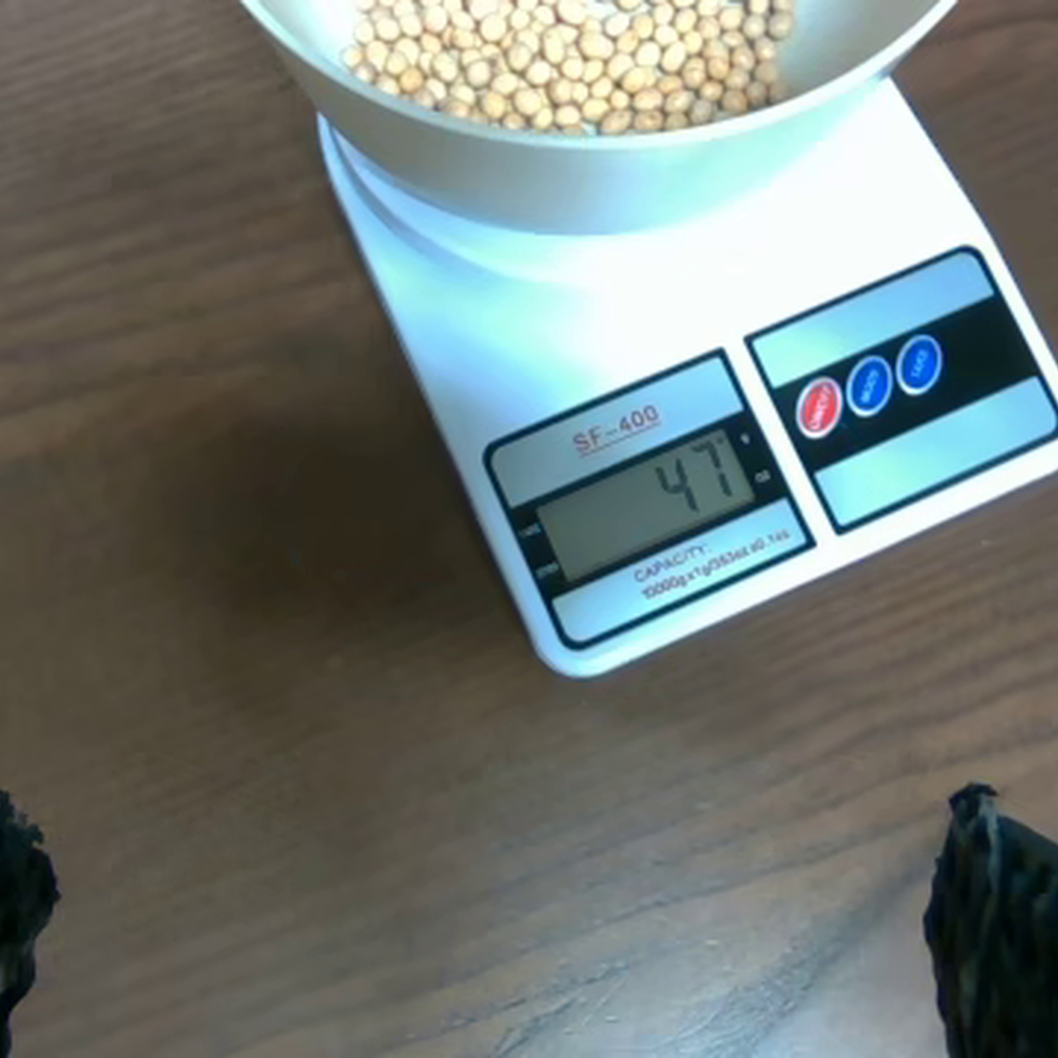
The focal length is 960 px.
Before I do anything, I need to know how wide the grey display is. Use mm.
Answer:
About 19 millimetres.
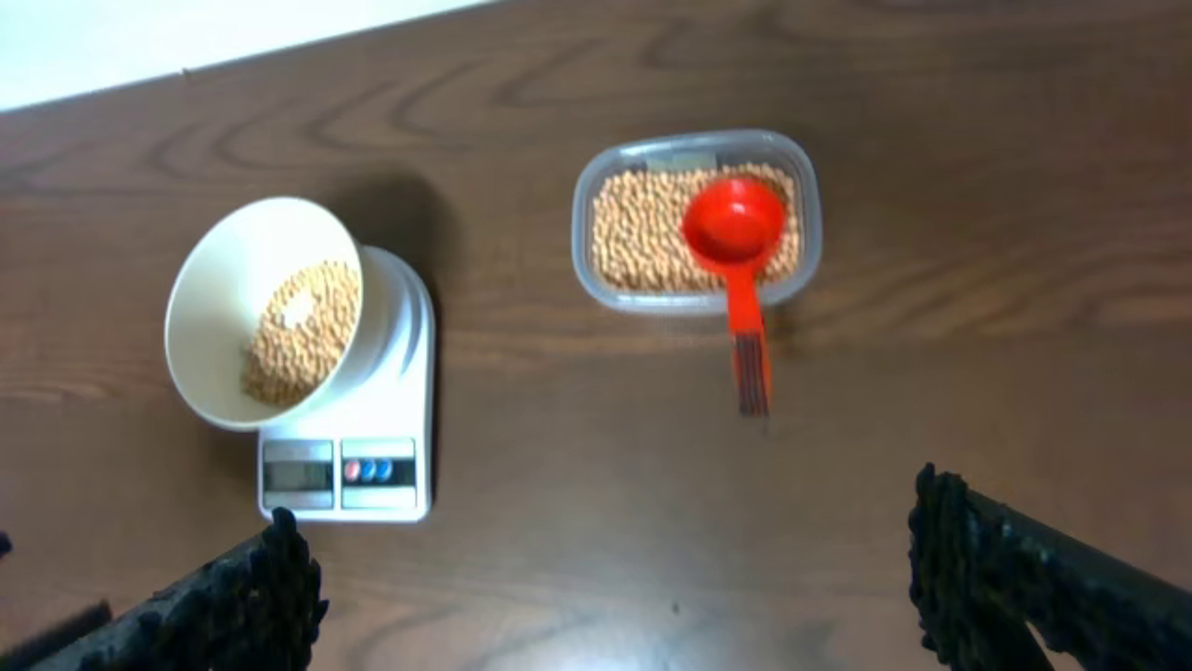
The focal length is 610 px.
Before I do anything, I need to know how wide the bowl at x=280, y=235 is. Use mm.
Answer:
About 166 millimetres.
